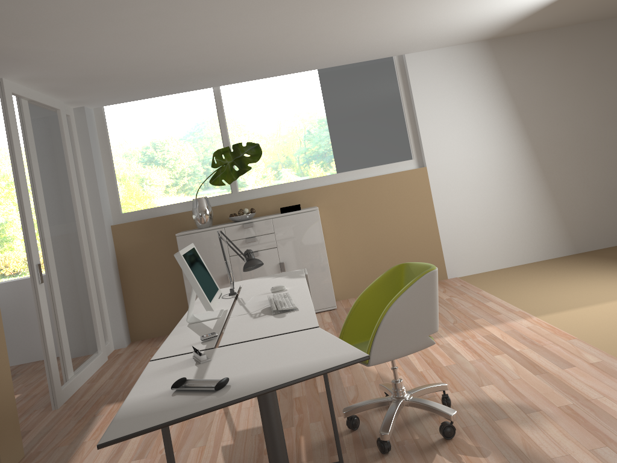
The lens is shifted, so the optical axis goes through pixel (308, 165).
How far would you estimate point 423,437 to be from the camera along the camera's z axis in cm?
267

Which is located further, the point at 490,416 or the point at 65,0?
the point at 65,0

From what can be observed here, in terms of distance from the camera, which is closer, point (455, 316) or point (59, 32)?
point (59, 32)

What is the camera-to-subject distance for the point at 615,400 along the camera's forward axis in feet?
8.84

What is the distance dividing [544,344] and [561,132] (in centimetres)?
333

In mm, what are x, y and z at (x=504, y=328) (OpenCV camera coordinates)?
(1503, 1244, 4064)

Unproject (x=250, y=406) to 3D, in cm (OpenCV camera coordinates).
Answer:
(-38, 157, 347)

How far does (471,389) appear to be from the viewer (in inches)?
123

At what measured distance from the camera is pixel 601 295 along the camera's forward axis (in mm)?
4449

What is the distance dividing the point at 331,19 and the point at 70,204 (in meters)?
3.05

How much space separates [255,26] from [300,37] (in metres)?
0.62

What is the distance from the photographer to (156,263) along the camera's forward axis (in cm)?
590

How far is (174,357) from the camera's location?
2436 millimetres

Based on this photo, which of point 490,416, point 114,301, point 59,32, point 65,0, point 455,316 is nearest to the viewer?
point 490,416

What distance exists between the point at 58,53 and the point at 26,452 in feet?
8.84

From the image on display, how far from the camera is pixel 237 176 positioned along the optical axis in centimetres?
570

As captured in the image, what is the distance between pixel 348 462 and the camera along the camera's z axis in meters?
2.58

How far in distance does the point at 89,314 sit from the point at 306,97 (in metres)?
3.24

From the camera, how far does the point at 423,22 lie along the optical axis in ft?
16.0

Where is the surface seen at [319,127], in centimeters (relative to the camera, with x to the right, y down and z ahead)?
(12, -45, 616)

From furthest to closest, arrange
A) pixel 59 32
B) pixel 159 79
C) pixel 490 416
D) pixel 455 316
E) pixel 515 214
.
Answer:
pixel 515 214 → pixel 159 79 → pixel 455 316 → pixel 59 32 → pixel 490 416

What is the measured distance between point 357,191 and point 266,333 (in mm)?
3599

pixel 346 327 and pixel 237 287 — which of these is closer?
pixel 346 327
